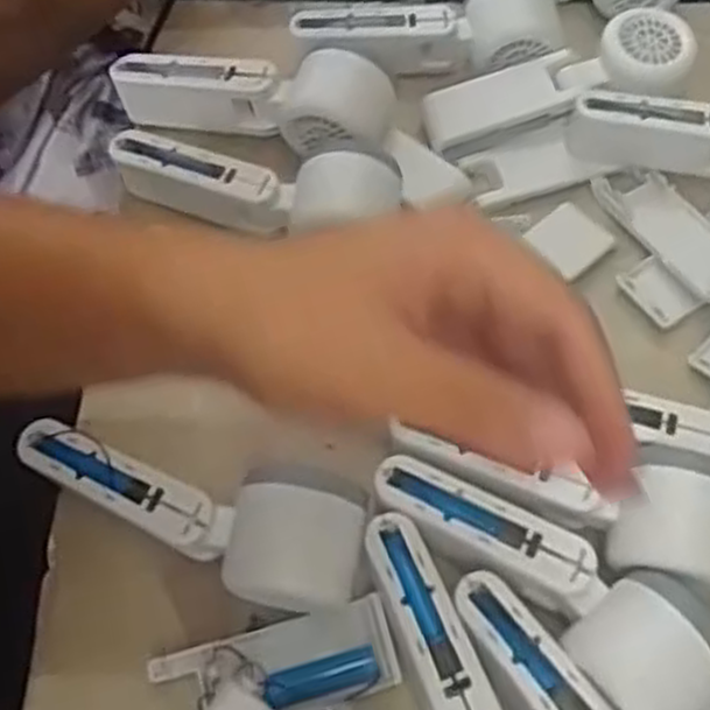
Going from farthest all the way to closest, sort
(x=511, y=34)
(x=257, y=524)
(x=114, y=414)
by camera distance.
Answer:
(x=511, y=34) → (x=114, y=414) → (x=257, y=524)

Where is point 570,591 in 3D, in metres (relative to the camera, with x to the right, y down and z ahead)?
(0.093, 0.100, 0.410)

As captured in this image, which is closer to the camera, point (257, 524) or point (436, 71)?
point (257, 524)

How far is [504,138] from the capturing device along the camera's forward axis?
54.7cm

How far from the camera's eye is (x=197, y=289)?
11.31 inches

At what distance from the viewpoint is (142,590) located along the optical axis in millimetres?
446

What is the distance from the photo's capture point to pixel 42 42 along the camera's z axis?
0.491 metres

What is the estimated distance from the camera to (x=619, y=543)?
1.383 ft

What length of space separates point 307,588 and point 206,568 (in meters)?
0.065

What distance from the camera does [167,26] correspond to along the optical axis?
601 mm

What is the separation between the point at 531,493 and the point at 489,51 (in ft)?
0.904

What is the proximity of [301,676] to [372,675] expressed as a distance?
31 mm

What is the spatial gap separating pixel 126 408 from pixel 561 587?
236 mm

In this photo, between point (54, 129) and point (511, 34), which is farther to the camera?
point (54, 129)

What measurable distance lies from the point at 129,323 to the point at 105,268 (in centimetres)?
2.2

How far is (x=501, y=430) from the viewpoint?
0.837 feet

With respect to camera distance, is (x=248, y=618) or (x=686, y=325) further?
(x=686, y=325)

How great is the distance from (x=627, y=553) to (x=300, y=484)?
0.484ft

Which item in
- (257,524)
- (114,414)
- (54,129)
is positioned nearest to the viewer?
(257,524)

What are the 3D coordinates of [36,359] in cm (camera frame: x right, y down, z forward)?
(-11.6, 0.1, 34.2)

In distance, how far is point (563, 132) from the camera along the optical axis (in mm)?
541

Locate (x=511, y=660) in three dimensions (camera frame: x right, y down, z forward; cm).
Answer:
(6.5, 12.5, 40.1)

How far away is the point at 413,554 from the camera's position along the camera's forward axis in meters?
0.419
